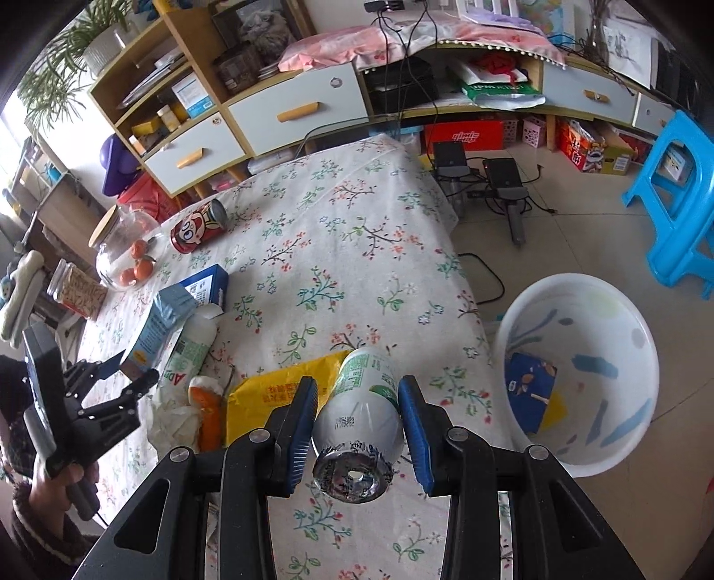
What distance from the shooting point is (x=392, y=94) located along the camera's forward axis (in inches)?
22.31

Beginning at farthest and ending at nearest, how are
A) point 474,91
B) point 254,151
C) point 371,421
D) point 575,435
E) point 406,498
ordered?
point 254,151
point 474,91
point 575,435
point 406,498
point 371,421

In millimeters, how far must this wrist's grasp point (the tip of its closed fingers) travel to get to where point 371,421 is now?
41

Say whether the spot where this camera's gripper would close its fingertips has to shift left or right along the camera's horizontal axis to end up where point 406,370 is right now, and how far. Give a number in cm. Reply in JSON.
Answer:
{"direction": "right", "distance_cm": 3.5}

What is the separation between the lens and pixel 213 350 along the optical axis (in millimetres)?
263

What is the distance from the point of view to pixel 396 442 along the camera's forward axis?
0.296ft

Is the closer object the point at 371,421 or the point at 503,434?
the point at 371,421

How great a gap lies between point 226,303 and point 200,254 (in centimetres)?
12.8

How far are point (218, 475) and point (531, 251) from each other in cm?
70.7

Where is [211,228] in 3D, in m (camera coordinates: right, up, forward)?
(-0.200, 0.116, 0.323)

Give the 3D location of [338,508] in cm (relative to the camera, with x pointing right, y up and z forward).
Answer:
(-1.5, -14.4, 16.6)

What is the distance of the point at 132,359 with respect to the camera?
200mm

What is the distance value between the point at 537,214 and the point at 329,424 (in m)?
0.78

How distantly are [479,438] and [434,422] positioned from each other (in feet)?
0.05

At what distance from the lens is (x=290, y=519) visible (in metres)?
0.17

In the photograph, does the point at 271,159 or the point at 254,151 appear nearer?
the point at 254,151

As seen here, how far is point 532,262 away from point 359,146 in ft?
1.54

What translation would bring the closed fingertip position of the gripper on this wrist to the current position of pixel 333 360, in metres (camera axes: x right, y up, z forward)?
(-0.020, 0.001, 0.077)

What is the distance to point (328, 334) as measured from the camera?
23.5cm

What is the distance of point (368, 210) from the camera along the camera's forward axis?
29.0 cm

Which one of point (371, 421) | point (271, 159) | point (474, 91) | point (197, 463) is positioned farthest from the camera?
point (271, 159)

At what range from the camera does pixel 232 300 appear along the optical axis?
11.27 inches

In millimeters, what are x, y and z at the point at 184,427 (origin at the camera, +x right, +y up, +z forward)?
(-146, -95, 182)

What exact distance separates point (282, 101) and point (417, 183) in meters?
0.56

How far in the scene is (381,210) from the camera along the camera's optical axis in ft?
0.93

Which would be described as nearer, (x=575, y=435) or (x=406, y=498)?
(x=406, y=498)

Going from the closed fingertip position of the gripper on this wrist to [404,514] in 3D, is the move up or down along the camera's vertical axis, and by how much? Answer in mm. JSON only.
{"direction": "down", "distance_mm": 103}
